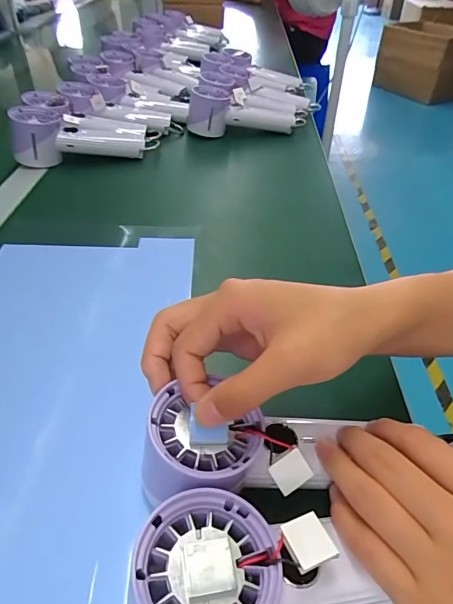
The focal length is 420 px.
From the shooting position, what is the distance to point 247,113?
685mm

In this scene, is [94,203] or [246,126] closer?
[94,203]

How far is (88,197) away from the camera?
0.54 meters

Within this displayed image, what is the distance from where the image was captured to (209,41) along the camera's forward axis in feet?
3.80

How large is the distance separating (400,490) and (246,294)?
119mm

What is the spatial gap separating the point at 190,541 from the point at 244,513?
0.03 m

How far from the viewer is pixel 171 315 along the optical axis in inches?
9.87

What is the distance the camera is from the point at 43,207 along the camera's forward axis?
0.50 meters

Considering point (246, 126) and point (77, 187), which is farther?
point (246, 126)

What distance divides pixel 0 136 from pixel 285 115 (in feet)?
3.66

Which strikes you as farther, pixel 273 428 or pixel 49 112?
pixel 49 112

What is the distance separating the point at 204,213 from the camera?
20.19 inches

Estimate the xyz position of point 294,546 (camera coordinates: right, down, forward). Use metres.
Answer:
(0.030, 0.109, 0.186)

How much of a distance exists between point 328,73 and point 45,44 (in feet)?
4.58

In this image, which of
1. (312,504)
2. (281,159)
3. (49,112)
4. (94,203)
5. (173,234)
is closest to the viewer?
(312,504)

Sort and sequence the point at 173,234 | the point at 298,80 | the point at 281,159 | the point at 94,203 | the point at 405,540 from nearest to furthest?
the point at 405,540
the point at 173,234
the point at 94,203
the point at 281,159
the point at 298,80

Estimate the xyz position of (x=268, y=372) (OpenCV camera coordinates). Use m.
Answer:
(0.021, 0.035, 0.207)

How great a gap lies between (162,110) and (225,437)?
2.055 ft

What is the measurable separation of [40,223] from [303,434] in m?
0.38

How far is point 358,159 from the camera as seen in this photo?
7.776 ft

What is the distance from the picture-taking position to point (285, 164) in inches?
25.72

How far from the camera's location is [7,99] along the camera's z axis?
1.44 meters

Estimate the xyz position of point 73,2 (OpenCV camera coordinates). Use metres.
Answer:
(-0.759, -1.488, 2.114)
